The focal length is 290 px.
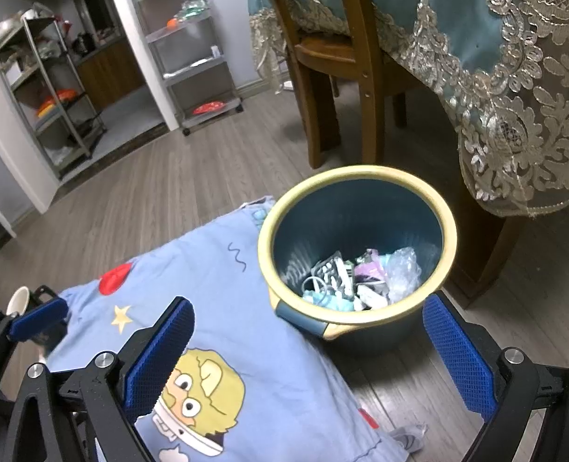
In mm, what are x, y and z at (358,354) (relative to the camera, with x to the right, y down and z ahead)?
(133, 231, 486)

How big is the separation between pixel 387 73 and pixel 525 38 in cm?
30.2

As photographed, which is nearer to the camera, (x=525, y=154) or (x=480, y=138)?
(x=525, y=154)

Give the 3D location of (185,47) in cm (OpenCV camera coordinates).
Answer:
(-53.6, -93.1, 120.4)

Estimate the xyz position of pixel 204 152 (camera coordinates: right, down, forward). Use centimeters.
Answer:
(-35.5, -33.5, 119.3)

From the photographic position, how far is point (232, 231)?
449 mm

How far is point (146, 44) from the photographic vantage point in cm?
111.9

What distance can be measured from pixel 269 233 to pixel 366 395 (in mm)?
338

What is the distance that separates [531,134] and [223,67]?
4.889ft

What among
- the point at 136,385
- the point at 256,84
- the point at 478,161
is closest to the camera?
the point at 136,385

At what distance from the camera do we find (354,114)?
1082 mm

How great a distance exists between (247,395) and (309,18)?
29.03 inches

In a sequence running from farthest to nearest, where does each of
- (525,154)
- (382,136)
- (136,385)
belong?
(382,136), (525,154), (136,385)

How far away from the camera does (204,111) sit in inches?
53.46

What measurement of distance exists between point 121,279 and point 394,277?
1.551ft

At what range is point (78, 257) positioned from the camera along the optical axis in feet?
3.176

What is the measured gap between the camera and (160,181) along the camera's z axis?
114.1cm

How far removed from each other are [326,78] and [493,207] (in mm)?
649

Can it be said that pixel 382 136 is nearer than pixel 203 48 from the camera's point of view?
Yes

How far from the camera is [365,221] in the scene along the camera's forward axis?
1.592 ft

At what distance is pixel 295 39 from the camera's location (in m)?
0.620

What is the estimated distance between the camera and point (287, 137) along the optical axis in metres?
1.086

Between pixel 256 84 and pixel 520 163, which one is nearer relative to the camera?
pixel 520 163
